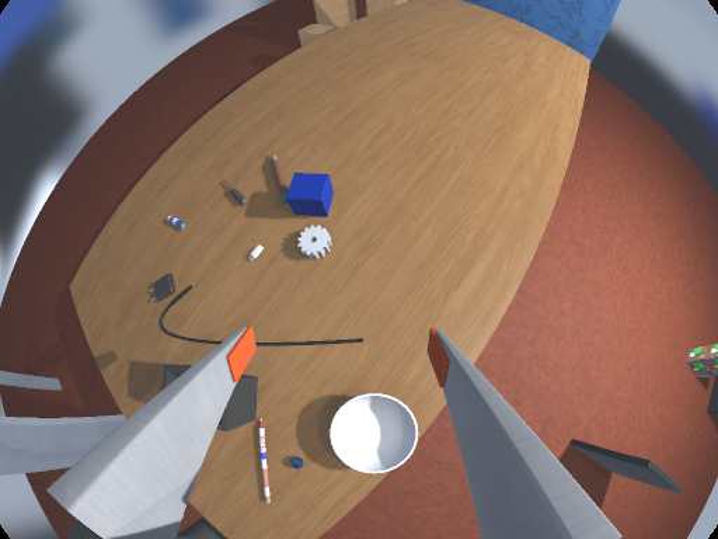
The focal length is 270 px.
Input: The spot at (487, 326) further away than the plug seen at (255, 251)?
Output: No
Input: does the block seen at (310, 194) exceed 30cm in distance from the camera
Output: Yes
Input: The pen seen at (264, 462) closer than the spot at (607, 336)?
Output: Yes
